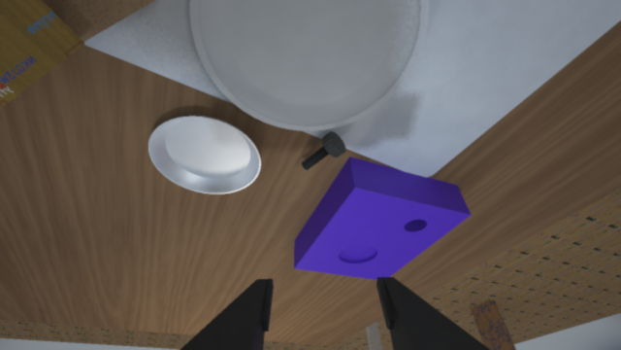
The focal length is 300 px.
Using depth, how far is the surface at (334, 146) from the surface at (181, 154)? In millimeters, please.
122
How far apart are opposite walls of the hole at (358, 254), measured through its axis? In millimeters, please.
40
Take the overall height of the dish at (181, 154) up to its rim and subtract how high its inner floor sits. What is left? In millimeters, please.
10
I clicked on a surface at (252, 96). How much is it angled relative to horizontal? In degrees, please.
24
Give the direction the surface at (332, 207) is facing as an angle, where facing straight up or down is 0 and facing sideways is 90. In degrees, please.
89
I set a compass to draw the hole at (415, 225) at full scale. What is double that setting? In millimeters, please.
21
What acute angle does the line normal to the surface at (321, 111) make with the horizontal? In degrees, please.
68
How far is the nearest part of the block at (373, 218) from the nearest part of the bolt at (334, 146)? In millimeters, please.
18
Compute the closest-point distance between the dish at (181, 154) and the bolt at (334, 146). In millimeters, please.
32
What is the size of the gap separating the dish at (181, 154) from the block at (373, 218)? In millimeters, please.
69
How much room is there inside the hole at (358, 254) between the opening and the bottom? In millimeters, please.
4
